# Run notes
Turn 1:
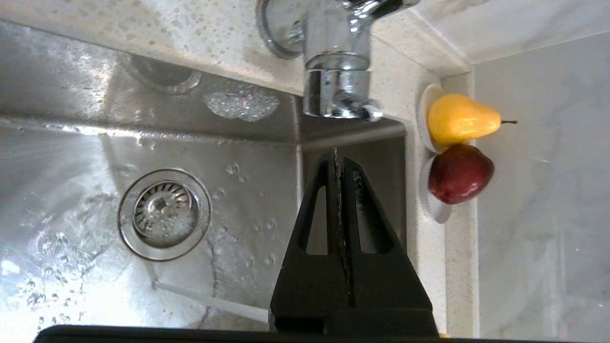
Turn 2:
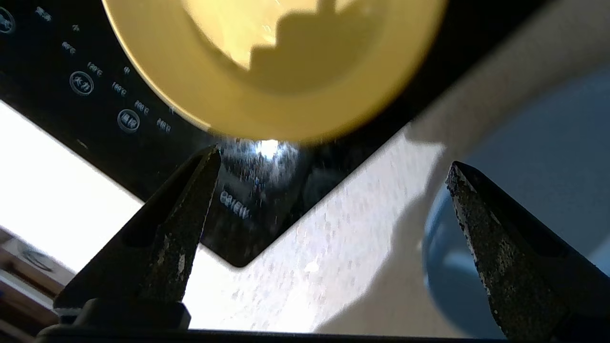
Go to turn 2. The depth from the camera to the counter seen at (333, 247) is 21.2 centimeters.
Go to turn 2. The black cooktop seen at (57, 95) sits 17.4 centimeters from the camera.
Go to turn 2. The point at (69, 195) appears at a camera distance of 20.3 centimeters.
